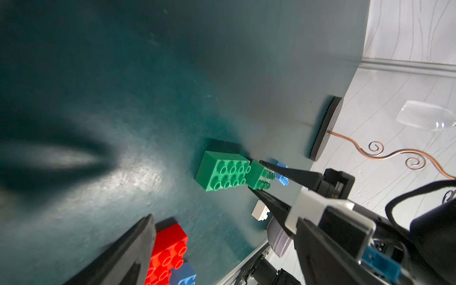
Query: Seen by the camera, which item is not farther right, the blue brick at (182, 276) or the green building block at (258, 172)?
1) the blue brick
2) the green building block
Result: 1
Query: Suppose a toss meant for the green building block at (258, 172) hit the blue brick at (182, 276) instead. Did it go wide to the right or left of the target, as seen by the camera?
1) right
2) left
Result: 2
